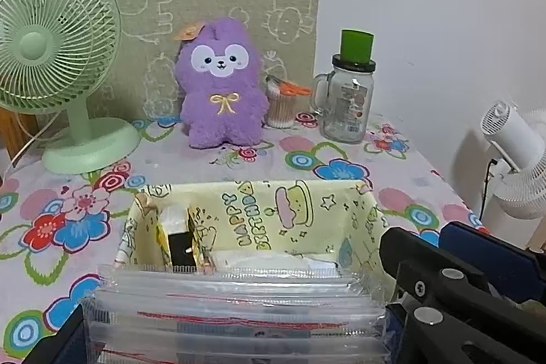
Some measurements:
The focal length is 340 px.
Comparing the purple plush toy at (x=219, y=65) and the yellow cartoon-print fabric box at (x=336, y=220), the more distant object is the purple plush toy.
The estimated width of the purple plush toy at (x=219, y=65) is 12.2 cm.
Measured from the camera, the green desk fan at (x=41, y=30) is 30.3 cm away.
